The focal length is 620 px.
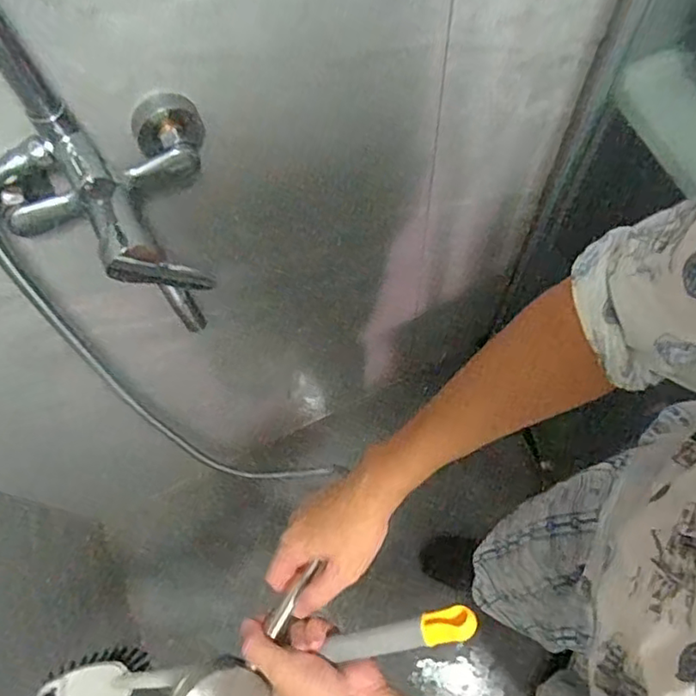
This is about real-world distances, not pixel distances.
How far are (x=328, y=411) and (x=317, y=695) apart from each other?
2.986ft

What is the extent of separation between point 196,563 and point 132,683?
839mm

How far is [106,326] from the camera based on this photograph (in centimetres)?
79.8

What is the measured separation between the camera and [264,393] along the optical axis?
1.263m

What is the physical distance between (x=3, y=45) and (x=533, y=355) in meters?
0.404

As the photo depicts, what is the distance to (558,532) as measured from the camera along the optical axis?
62.7 cm

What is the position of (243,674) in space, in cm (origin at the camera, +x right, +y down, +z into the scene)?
(-8.2, 25.9, 48.3)

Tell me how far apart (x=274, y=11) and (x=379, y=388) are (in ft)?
2.875

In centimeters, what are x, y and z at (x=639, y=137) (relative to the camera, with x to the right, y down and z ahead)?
(38.8, -27.9, 81.6)

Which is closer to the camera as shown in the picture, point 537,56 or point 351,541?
point 351,541

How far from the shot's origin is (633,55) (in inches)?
29.81

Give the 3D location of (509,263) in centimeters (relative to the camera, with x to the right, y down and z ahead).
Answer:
(27.1, -14.1, 103.2)

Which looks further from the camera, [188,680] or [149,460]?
[149,460]

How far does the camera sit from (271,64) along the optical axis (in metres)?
0.579

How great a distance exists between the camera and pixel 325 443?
1387 millimetres

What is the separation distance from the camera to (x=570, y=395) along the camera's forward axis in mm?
455

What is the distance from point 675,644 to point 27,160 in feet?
1.756

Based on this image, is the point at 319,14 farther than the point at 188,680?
Yes

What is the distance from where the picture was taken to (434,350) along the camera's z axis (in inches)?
48.81

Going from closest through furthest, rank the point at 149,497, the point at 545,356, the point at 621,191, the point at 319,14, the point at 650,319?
the point at 650,319 < the point at 545,356 < the point at 319,14 < the point at 621,191 < the point at 149,497

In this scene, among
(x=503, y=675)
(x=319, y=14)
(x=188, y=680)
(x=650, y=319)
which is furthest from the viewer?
(x=503, y=675)

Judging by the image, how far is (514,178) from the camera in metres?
0.876

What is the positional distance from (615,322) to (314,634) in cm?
33.8
